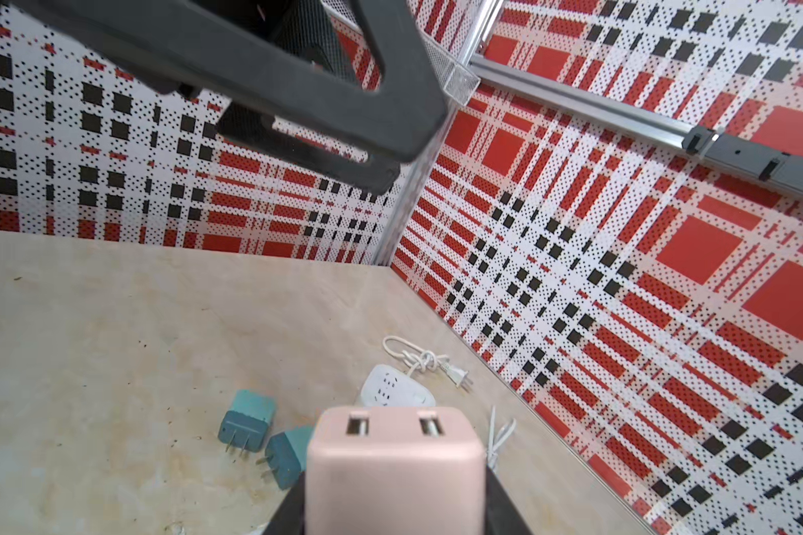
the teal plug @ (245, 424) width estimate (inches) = 1.6
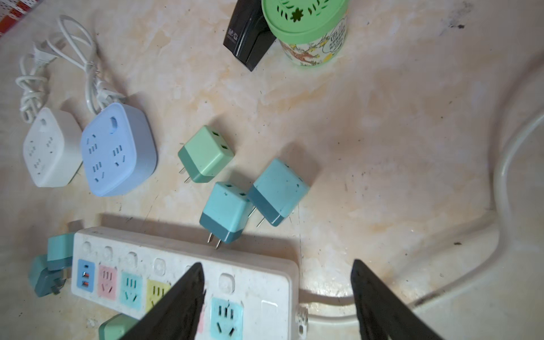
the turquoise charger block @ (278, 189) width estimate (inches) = 1.6
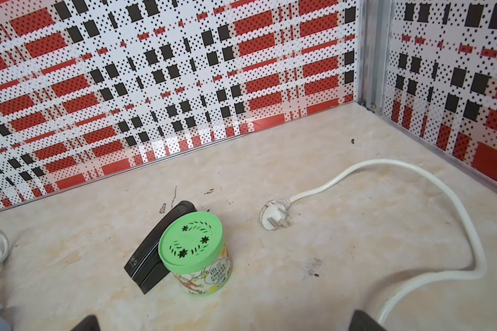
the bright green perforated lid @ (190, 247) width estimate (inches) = 2.6
